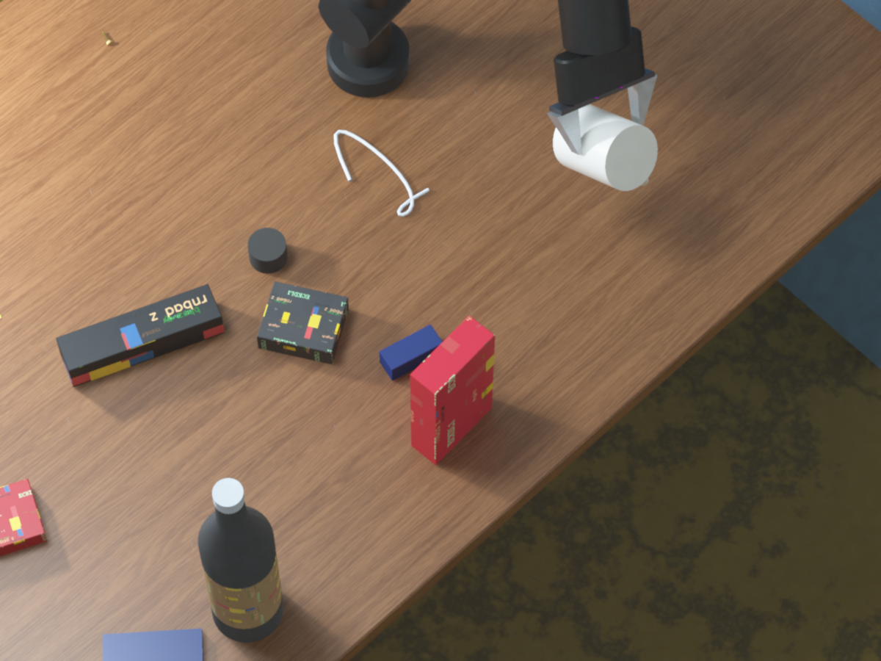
Give the depth of the cap at pixel <267, 250> relative to the camera. I need it in cm.
290
Give the depth of the box at pixel <302, 322> relative to the camera. I need it in cm.
285
Give the depth of the bottle at pixel <240, 566> relative to the camera. I need it in cm.
254
Give the depth of pixel <11, 524> relative to the camera. I need it in cm.
275
Give the depth of pixel <238, 248> relative to the camera. I need it in cm.
293
Give the depth of pixel <672, 524> relative to the camera. I need it in cm.
352
